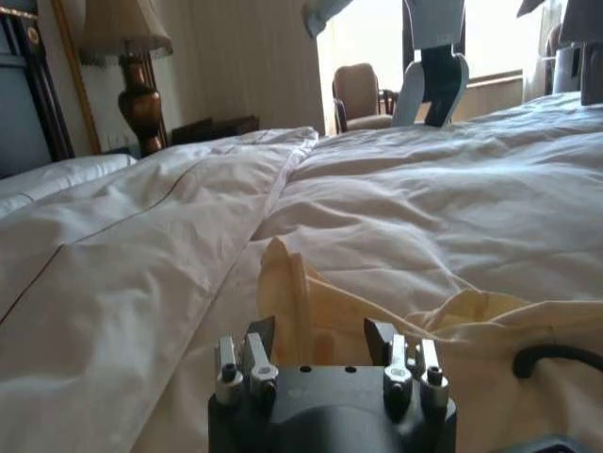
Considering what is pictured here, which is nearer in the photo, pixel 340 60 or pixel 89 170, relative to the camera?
pixel 89 170

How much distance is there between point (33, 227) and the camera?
40.2 cm

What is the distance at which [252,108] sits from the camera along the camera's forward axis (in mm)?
2952

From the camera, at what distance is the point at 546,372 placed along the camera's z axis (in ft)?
0.66

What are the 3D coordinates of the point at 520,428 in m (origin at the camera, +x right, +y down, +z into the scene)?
(0.122, 0.085, 0.173)

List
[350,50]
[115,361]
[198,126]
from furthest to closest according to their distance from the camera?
[350,50] > [198,126] > [115,361]

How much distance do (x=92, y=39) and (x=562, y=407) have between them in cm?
190.3

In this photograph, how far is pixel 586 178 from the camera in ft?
1.44

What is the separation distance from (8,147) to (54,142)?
0.17 m

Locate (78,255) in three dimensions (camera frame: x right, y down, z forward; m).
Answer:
(-0.241, 0.020, 0.322)

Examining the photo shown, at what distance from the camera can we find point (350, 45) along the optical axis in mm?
3366

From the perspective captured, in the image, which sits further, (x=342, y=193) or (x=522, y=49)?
(x=522, y=49)

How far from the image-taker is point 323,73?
2.98m

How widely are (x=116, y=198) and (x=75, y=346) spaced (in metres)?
0.34

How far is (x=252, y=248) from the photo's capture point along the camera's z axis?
41.8 centimetres

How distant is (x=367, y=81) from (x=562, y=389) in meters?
3.36

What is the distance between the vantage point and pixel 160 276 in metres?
0.31
